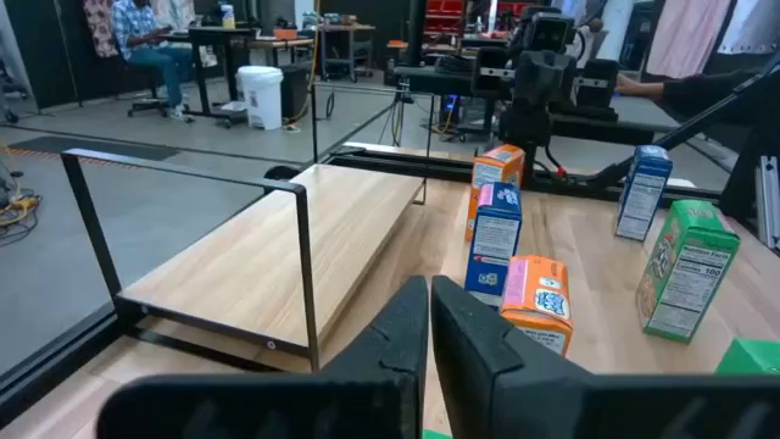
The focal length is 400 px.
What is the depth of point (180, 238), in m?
2.19
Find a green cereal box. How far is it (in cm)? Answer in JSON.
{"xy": [697, 244], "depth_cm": 34.7}
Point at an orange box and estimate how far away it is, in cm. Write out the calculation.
Position in the image: (534, 299)
Endpoints: (501, 305), (569, 305)
Apparent size = 569 − 501 = 68 px
Physical size ≈ 4.2 cm
Depth = focal length × physical size ÷ apparent size = 400 × 4.2 ÷ 68 = 24.7 cm
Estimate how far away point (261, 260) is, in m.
0.41
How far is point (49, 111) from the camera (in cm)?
444.7
